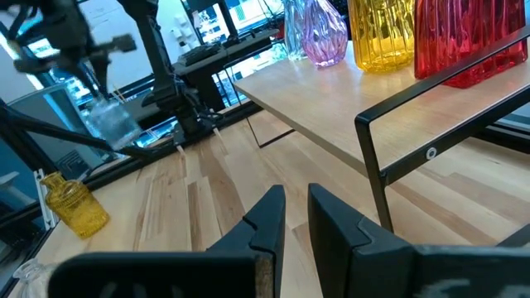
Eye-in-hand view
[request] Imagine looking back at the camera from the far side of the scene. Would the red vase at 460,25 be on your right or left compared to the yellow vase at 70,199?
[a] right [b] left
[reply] b
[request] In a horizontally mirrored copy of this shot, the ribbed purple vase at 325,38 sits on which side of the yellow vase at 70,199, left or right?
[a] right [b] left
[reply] b
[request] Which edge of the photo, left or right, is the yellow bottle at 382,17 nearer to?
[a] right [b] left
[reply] a
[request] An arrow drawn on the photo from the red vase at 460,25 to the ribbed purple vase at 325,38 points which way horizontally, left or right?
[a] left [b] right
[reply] a
